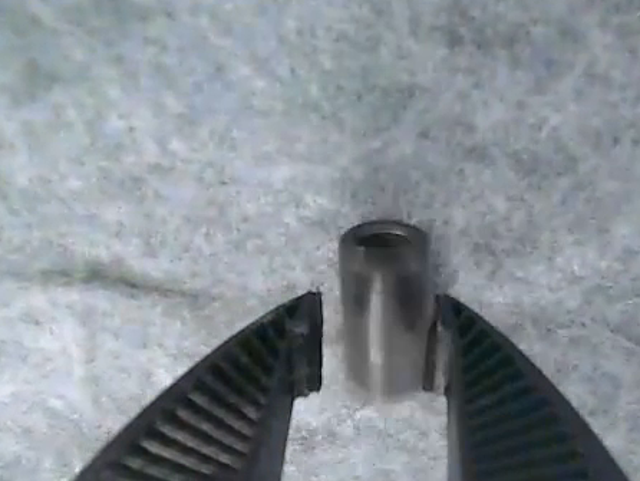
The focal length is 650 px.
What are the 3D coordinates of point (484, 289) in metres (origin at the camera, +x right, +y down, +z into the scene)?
(0.036, 0.011, 0.139)

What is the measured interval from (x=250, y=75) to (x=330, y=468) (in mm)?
98

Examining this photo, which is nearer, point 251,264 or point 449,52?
point 449,52

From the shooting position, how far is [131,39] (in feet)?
0.411

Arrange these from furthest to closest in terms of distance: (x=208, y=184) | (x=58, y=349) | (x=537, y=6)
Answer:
(x=58, y=349), (x=208, y=184), (x=537, y=6)

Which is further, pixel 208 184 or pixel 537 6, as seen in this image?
pixel 208 184

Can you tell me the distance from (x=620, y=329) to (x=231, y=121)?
0.095m

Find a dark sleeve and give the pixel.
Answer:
(386, 283)

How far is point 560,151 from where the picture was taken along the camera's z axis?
124 mm

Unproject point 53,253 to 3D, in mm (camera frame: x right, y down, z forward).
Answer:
(-57, 3, 147)

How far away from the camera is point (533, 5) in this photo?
0.113 metres

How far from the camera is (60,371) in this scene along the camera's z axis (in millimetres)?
160

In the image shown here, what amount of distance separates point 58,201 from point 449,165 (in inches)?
3.23

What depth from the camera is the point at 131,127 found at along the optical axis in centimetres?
13.3

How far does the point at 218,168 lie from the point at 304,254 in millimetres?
26

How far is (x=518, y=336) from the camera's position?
14.3 centimetres

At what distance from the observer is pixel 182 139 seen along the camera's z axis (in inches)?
5.24

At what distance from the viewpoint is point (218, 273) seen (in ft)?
0.477
